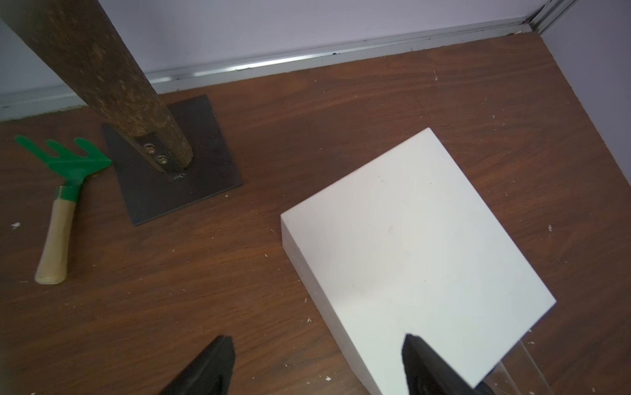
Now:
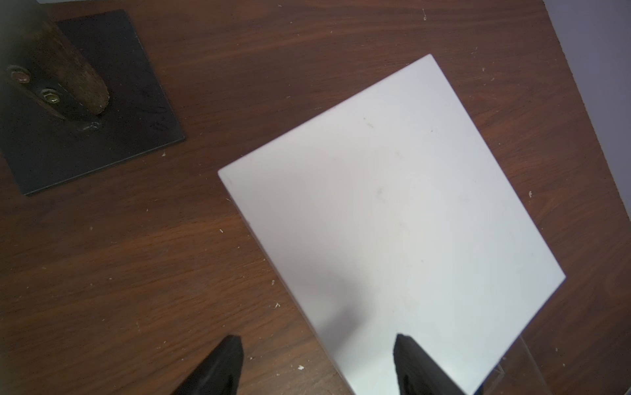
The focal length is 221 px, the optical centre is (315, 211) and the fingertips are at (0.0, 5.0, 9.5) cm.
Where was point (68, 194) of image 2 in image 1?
[160, 225]
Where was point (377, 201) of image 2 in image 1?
[385, 234]
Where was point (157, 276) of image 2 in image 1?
[216, 289]
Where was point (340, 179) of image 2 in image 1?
[357, 219]
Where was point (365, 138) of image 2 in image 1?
[376, 190]
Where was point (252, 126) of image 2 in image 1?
[292, 173]
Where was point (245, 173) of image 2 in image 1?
[298, 217]
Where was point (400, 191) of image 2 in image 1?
[402, 227]
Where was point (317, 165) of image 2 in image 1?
[341, 209]
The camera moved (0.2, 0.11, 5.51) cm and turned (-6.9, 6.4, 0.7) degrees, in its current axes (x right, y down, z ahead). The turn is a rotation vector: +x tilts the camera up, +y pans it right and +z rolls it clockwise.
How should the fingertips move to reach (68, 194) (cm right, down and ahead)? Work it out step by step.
In image 1: (160, 225)
Lens distortion: small
Without the rotation = (160, 225) rotated by (6.9, -6.4, -0.7) degrees = (120, 201)
Disparity in x = 120 - 68 = 52 px
Pixels from centre = 120 - 315 = -195 px
Depth = (focal length × move right - pixels from centre × move ahead) / disparity = (221 × 0.2 - (-195) × 5.51) / 52 = (44.2 - (-1074.45)) / 52 = 1118.65 / 52 = 21.5 cm
Right of the camera = (x - centre x) × depth / focal length = (68 - 315) × 21.5 / 221 = -24.0 cm
Down from the camera = (y - centre y) × depth / focal length = (194 - 211) × 21.5 / 221 = -1.7 cm
From the fingertips = (right, down, depth) - fingertips = (-24.0, -1.7, 21.5) - (0.0, 5.0, 9.5) = (-24.0, -6.7, 12.0) cm
Between the fingers? no
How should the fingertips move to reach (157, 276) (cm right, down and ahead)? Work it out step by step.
In image 1: (216, 289)
Lens distortion: small
Without the rotation = (216, 289) rotated by (6.9, -6.4, -0.7) degrees = (190, 265)
Disparity in x = 190 - 157 = 33 px
Pixels from centre = 190 - 315 = -125 px
Depth = (focal length × move right - pixels from centre × move ahead) / disparity = (221 × 0.2 - (-125) × 5.51) / 33 = (44.2 - (-688.75)) / 33 = 732.95 / 33 = 22.2 cm
Right of the camera ≈ -15.9 cm
Down from the camera ≈ 6.0 cm
From the fingertips = (right, down, depth) - fingertips = (-15.9, 6.0, 22.2) - (0.0, 5.0, 9.5) = (-15.9, 1.0, 12.7) cm
Between the fingers? no
